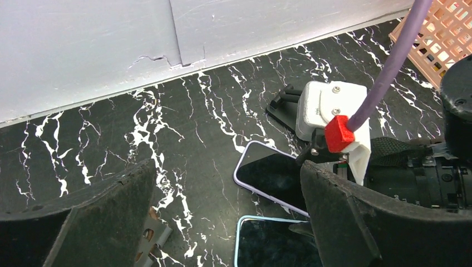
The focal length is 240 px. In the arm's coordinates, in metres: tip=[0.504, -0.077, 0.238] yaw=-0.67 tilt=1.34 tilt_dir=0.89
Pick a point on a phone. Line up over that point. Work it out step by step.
Phone: at (266, 173)
Spot straight below the gripper: (221, 216)
Error right in the image ≈ 0.067 m
Error up in the image ≈ 0.061 m
Image right, in the arm's axes = (cos(yaw), sin(yaw)) = (cos(-0.67), sin(-0.67)) = (0.784, -0.621)
Image up, in the arm's axes = (-sin(yaw), cos(yaw)) = (0.621, 0.784)
Move = error right * image right + error up * image up = 0.067 * (0.784, -0.621) + 0.061 * (0.621, 0.784) = (0.090, 0.006) m
Goal = tip + move = (0.504, -0.077) + (0.090, 0.006) = (0.594, -0.071) m
Distance to move = sqrt(0.090^2 + 0.006^2) = 0.090 m
Lined up before the move (within 0.02 m)? 0.090 >= 0.02, so no
